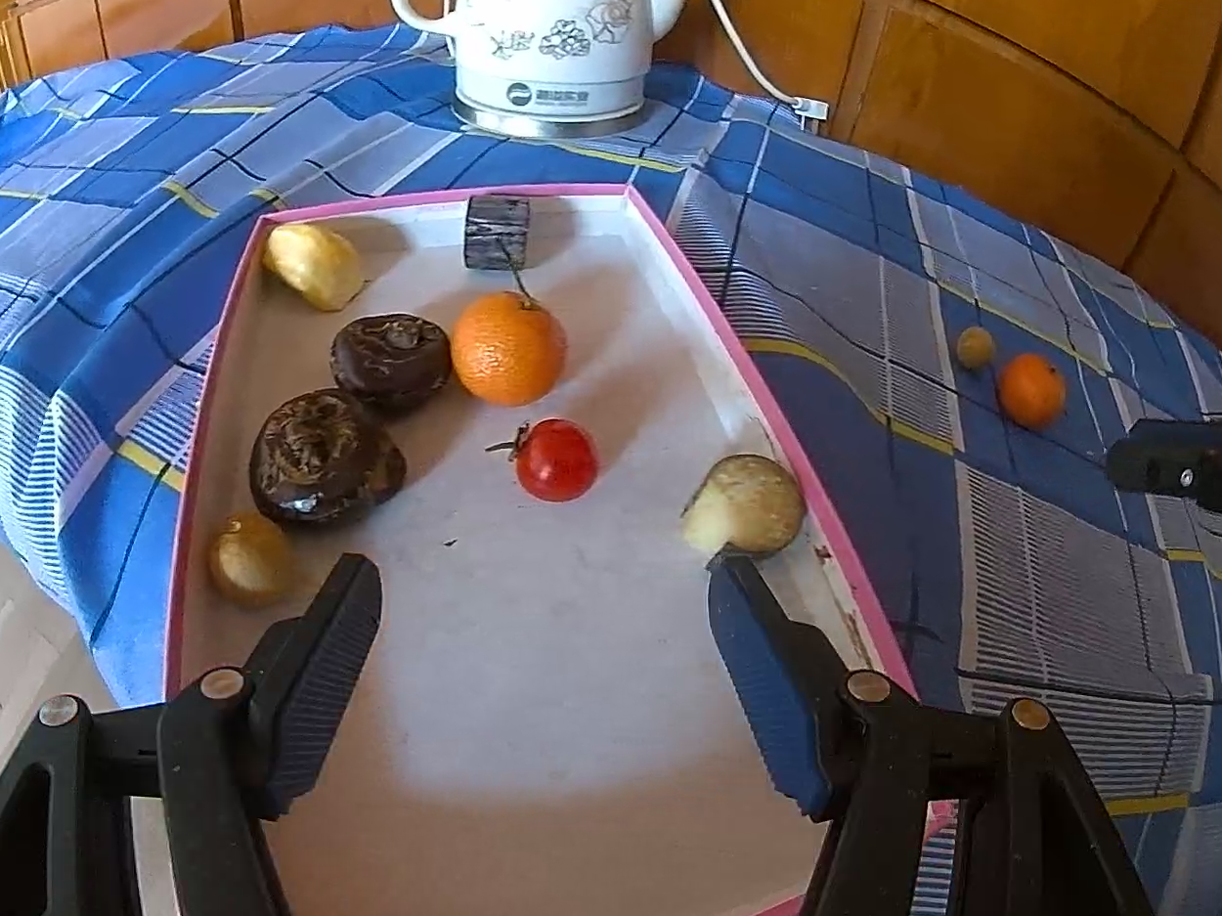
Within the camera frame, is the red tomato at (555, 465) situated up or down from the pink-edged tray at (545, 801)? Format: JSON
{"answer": "up"}
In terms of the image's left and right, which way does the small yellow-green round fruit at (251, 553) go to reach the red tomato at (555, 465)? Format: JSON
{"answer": "right"}
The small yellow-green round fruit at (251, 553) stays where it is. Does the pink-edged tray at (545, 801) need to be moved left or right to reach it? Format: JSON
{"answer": "left"}
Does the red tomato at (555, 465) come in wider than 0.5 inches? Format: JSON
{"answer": true}
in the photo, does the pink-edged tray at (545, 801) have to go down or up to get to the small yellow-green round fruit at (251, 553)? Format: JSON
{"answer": "up"}
